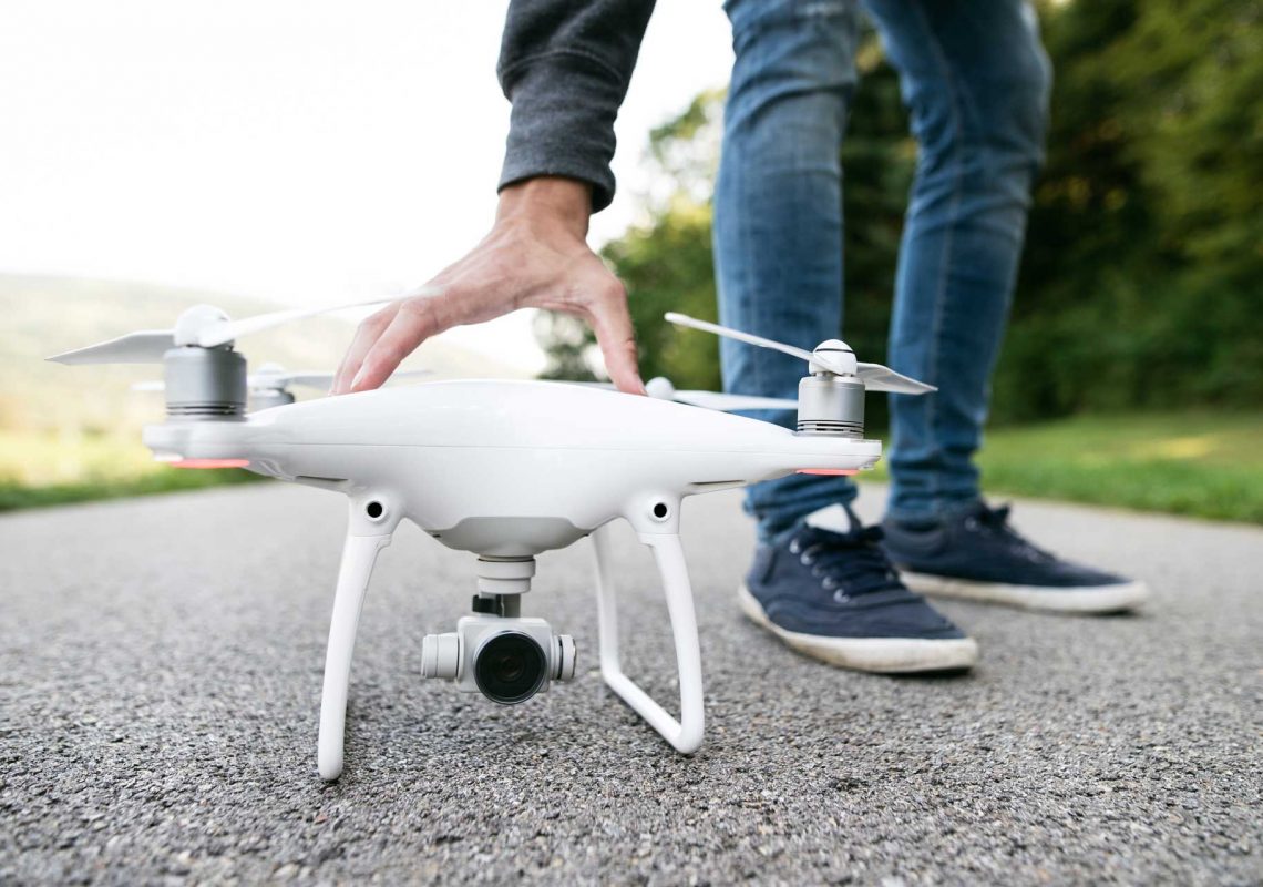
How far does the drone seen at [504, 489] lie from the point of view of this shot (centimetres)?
Depth: 46.1 cm.

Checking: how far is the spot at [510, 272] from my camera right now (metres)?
Its depth is about 0.502 m.

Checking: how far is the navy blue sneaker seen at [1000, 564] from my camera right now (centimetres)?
About 85.8 cm from the camera.

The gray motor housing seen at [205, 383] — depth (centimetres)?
42.4 cm, roughly.

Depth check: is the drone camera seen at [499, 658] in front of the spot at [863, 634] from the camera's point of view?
yep

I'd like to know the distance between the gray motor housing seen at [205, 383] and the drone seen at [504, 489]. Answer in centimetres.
I get 12.1 cm.

